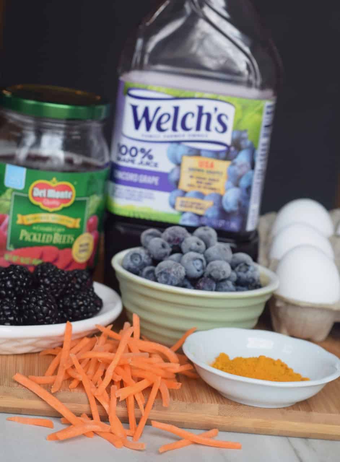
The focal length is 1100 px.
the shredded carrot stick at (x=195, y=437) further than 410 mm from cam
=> Yes
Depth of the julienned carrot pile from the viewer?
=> Roughly 640 mm from the viewpoint.
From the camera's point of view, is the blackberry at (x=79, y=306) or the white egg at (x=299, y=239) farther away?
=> Probably the white egg.
